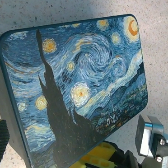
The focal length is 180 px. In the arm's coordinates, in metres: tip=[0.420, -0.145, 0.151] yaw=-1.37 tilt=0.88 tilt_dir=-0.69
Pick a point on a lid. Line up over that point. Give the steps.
Lid: pixel (81, 87)
Where the gripper would land: (38, 109)
Offset right in the image ≈ 0.044 m
Offset up in the image ≈ 0.015 m
Image right, in the arm's axes = (cos(yaw), sin(yaw)) = (cos(-1.37), sin(-1.37)) = (0.199, -0.980)
Image up, in the arm's axes = (-sin(yaw), cos(yaw)) = (0.980, 0.199)
Move = offset right × image right + offset up × image up = 0.044 × (0.199, -0.980) + 0.015 × (0.980, 0.199) = (0.023, -0.040) m
Goal = tip + move = (0.420, -0.145) + (0.023, -0.040) = (0.443, -0.185) m
Length of the move = √(0.023² + (-0.040)²) = 0.046 m
Lined up already (within 0.02 m)? 0.046 ≥ 0.02, so no
